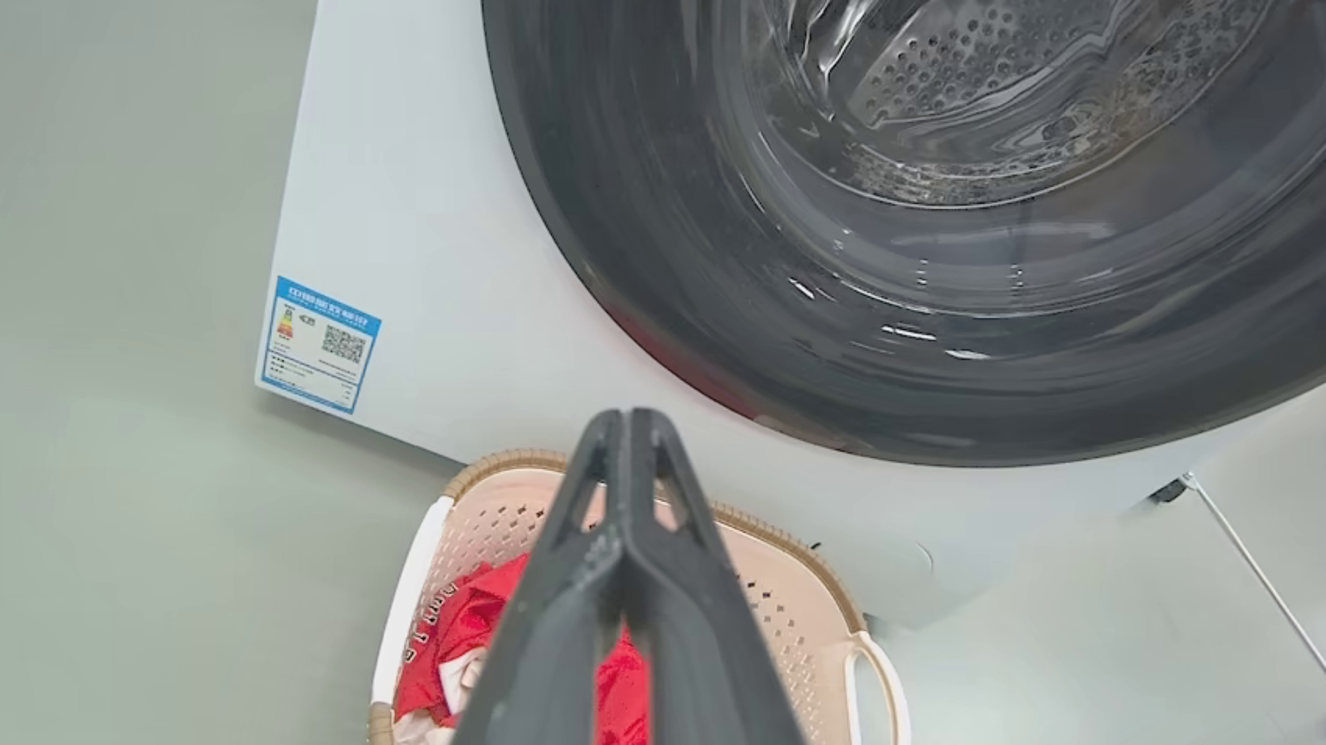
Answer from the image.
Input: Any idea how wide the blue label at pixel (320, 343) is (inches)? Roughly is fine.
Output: About 3 in across.
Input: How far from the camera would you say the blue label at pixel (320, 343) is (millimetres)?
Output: It's 523 mm away.
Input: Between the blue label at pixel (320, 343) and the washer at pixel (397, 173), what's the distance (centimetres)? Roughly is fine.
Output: Approximately 16 cm.
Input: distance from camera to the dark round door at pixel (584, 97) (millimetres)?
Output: I'd say 354 mm.
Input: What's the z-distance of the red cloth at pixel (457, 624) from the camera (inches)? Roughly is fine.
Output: Somewhere near 19 in.
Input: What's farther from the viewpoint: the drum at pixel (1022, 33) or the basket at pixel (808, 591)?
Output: The more distant is the basket.
